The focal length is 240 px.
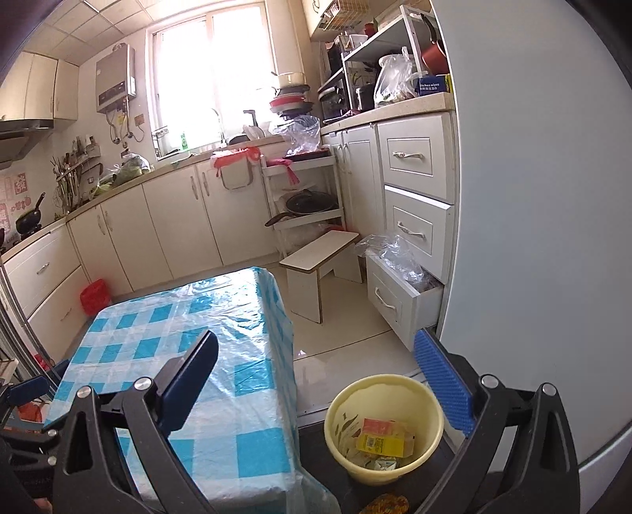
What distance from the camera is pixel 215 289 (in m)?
0.514

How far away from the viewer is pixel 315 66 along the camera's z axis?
141.4 centimetres

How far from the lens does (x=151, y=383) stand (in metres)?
0.063

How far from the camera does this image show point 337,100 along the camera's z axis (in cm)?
125.4

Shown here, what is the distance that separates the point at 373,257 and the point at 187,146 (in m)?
1.665

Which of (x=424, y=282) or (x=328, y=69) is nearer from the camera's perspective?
(x=424, y=282)

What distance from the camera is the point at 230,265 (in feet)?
4.830

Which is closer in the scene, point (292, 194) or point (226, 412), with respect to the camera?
point (226, 412)

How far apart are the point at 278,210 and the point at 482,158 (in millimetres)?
1089

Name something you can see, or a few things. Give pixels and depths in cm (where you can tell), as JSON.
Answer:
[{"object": "yellow bin", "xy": [385, 427], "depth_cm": 46.6}, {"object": "low white stool", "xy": [320, 257], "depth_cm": 95.4}, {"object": "pale refrigerator door", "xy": [533, 198]}, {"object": "open bottom drawer", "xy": [399, 295], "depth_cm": 67.4}]

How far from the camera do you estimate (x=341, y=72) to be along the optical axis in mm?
1062

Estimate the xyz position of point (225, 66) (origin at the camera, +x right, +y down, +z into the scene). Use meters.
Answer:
(-0.730, -1.610, 1.371)

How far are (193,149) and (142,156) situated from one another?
1.485ft

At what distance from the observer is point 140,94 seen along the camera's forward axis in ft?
3.920

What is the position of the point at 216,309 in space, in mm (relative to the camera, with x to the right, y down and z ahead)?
(-195, 87, 445)

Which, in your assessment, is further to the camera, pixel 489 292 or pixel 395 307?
pixel 395 307

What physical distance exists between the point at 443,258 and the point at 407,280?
4.83 inches

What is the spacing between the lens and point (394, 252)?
727 millimetres
